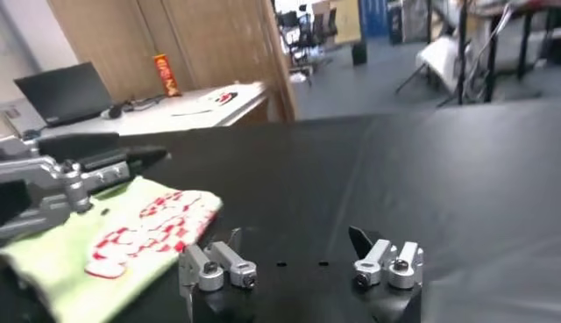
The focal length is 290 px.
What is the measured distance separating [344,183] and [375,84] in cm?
359.9

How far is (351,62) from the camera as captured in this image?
5262 millimetres

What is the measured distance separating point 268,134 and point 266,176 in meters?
0.191

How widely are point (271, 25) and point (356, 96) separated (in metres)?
2.606

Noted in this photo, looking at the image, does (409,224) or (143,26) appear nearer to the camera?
(409,224)

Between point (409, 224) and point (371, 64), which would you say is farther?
point (371, 64)

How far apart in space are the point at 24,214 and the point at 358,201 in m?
0.323

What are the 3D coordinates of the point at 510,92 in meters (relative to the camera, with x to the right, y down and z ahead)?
(1.984, -0.635, 2.477)

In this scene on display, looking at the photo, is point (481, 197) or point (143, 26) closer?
point (481, 197)

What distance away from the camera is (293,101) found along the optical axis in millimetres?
1165

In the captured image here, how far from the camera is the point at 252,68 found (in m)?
1.563

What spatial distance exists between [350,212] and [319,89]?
401.5 cm

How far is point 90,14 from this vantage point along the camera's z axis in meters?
1.770

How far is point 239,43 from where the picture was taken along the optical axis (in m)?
1.506

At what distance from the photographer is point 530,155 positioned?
1.212 ft

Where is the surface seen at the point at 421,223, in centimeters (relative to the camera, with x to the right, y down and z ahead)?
(15.2, 6.2, 31.3)

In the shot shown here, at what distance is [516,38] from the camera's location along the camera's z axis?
10.767 ft

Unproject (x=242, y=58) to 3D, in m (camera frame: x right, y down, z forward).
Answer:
(-0.213, -0.576, 1.544)

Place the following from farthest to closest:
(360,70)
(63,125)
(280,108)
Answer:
(360,70), (63,125), (280,108)

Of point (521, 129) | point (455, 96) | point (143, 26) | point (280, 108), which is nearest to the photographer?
point (521, 129)

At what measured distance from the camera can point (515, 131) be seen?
427mm

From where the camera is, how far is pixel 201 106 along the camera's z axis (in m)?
1.065

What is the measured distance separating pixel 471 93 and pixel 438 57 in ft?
3.063
